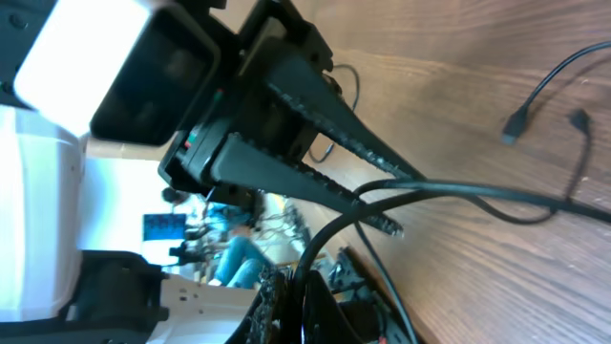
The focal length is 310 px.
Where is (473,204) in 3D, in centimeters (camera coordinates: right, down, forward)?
(20.6, 4.2, 37.3)

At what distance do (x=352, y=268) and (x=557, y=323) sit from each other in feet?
1.04

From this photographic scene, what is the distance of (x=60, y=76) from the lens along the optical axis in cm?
7.6

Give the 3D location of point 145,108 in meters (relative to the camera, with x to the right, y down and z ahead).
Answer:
(-0.047, -0.019, 0.092)

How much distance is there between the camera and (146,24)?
2.92 inches

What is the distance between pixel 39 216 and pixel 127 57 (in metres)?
0.20

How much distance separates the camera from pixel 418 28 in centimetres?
47.1

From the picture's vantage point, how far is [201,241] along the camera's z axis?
2839 millimetres

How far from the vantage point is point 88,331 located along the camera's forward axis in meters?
0.25

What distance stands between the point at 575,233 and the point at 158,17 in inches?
14.19

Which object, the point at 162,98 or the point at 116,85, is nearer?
the point at 116,85

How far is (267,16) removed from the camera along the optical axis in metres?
0.14

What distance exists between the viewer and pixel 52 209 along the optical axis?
0.21 meters

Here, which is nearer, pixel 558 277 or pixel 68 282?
pixel 68 282

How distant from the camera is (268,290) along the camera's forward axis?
0.08 metres

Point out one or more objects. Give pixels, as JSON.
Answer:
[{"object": "cable", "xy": [496, 194]}]

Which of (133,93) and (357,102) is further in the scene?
(357,102)

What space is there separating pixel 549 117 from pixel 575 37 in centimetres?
7.4
